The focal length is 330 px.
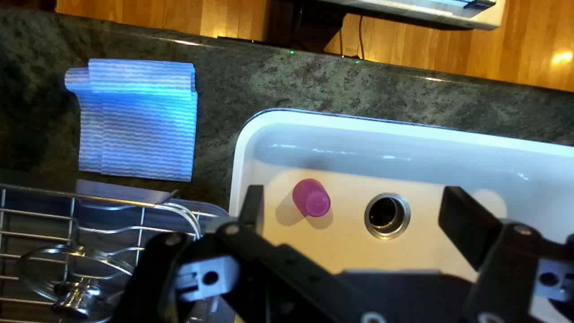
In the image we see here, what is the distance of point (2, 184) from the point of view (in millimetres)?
367

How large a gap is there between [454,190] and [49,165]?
20.62 inches

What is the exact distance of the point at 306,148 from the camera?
73.5cm

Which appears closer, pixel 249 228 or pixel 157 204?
pixel 249 228

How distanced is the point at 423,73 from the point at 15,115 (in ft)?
1.971

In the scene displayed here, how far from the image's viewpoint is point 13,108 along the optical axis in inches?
17.97

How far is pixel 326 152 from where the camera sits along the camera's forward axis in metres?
0.743

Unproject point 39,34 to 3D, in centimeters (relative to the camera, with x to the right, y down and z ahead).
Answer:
(-34.2, -17.6, 45.1)

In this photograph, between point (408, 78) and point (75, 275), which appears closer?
point (75, 275)

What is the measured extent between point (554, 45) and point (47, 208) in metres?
1.887

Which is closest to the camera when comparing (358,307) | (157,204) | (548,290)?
(358,307)

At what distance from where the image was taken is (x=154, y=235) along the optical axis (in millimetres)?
429

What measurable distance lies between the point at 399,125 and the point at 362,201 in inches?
11.34

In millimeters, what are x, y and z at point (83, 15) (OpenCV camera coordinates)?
(-749, -538, 1201)

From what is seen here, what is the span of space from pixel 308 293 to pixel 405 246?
2.547ft

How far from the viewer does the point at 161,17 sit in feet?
3.905

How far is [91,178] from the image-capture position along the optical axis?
1.542 ft

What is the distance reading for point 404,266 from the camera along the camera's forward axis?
0.789 metres

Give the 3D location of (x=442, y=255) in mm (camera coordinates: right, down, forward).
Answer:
(371, 223, 794)

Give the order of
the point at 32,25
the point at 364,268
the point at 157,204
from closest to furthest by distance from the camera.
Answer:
the point at 157,204
the point at 32,25
the point at 364,268

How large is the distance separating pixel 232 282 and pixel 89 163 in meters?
0.439

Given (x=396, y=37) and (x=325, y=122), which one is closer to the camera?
(x=325, y=122)

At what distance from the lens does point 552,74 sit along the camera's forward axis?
1462mm
